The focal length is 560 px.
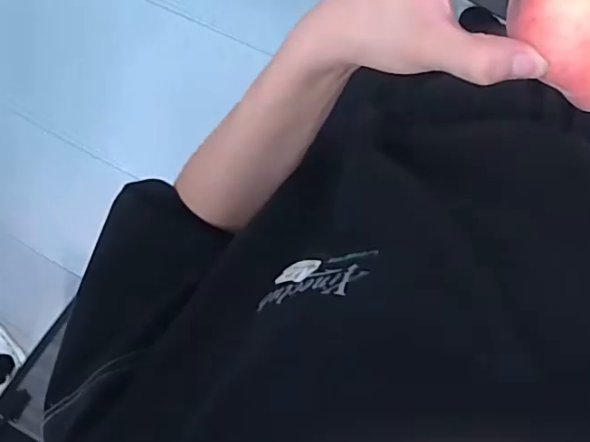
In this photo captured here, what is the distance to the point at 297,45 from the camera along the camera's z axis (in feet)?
0.988

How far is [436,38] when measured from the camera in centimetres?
24.1

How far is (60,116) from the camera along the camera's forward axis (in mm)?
1941

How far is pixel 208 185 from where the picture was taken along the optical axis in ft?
1.266

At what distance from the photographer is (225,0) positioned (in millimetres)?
1497
